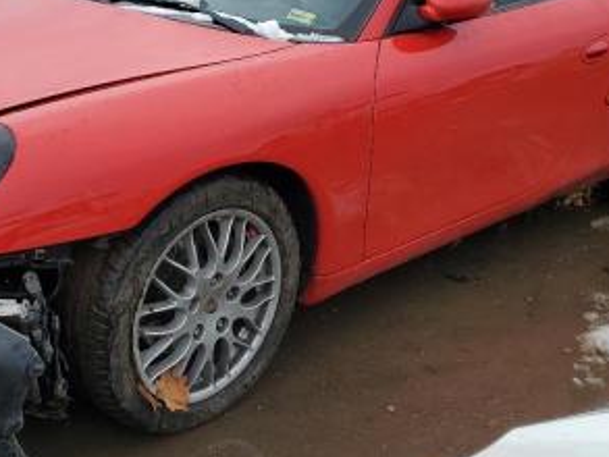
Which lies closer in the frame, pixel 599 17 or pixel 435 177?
pixel 435 177

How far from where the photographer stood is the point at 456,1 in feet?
10.6

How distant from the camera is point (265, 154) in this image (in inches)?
110

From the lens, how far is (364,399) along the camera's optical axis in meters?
3.19

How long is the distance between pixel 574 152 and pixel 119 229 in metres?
2.17

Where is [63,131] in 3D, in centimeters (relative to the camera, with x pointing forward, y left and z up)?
(247, 58, 23)

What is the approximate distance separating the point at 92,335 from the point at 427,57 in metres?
1.41

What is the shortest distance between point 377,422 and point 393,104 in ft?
3.05

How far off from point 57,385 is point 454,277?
1.88 m

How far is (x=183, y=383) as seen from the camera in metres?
2.86

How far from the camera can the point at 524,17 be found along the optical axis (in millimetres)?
3759

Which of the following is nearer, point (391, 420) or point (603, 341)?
point (391, 420)

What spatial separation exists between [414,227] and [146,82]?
42.7 inches

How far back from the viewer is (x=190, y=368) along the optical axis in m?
2.90

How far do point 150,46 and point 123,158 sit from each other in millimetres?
552

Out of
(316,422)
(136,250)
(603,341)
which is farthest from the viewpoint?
(603,341)

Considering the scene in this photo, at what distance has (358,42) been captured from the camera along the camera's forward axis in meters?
3.14

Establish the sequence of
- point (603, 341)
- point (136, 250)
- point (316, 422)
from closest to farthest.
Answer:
1. point (136, 250)
2. point (316, 422)
3. point (603, 341)

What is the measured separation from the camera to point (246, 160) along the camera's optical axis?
2.75 metres

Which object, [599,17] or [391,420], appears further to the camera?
[599,17]

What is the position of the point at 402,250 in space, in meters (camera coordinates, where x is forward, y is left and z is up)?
(3.37, -0.31, -0.07)

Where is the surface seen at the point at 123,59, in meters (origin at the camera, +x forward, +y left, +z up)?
(2.83, 0.50, 0.47)

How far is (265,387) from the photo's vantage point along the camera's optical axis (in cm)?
319
